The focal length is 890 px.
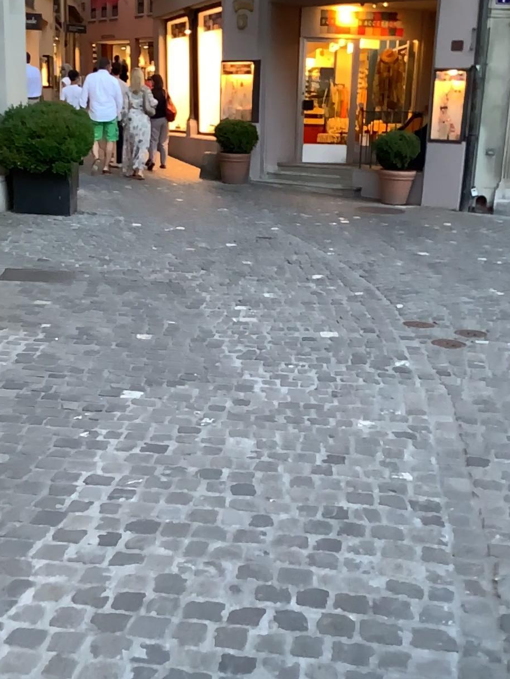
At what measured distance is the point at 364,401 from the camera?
405cm

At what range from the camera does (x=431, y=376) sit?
14.7 feet

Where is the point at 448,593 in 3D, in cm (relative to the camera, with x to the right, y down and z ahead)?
(53, 70, 244)

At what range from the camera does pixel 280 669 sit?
208 cm

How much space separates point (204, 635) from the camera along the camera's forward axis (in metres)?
2.19

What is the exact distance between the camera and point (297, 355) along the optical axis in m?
4.73

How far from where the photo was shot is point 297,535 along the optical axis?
2731mm

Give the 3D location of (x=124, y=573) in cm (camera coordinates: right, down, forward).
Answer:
(-36, 65, 247)

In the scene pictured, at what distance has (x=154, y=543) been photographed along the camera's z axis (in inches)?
104

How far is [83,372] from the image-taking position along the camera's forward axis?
4241 millimetres

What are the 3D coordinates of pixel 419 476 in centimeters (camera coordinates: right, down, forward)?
(60, 50, 323)

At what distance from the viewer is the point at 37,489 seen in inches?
116
